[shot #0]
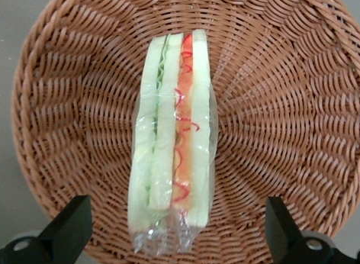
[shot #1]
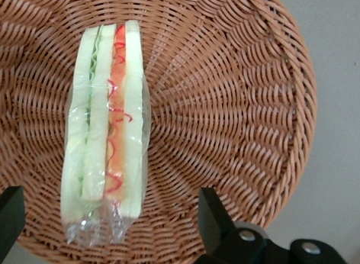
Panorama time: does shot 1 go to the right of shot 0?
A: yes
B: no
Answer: A
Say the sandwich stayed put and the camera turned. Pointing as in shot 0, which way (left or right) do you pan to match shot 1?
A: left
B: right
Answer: B
